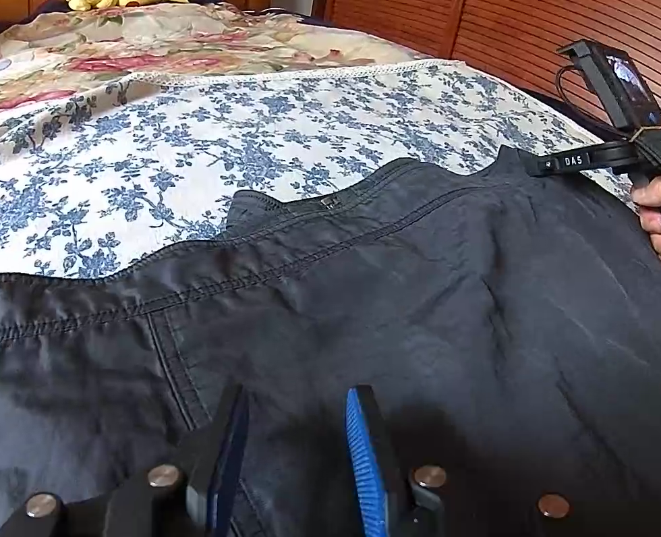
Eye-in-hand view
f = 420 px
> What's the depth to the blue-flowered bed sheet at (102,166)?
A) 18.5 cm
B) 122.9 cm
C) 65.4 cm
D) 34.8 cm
D
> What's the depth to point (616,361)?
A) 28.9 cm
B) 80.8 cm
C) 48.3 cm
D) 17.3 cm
D
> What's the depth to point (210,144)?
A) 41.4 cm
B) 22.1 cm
A
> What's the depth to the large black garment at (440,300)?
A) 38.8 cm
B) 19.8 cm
B
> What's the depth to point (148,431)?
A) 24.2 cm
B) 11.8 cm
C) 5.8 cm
B
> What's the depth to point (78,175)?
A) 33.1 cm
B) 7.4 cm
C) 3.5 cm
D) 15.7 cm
A
